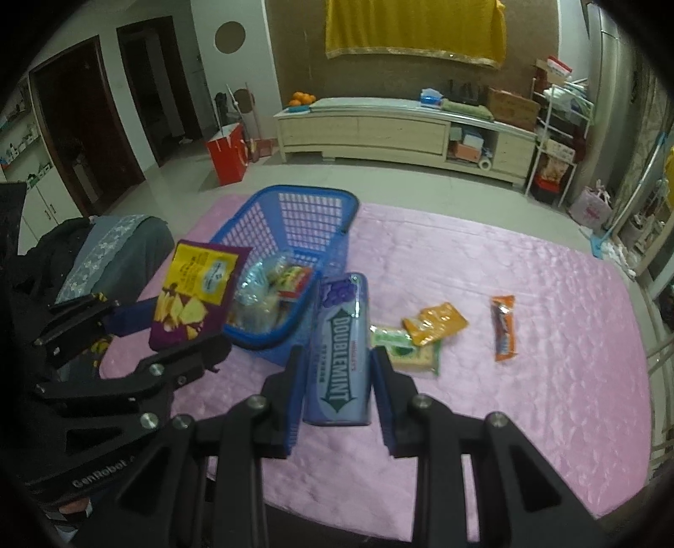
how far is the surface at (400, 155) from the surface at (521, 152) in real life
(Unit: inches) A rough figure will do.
31
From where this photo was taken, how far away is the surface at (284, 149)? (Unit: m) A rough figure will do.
1.60
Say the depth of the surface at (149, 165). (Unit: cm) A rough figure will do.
206
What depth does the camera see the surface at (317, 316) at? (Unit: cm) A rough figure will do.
13
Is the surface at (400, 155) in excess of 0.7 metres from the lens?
Yes
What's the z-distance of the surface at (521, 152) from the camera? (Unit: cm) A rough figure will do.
114
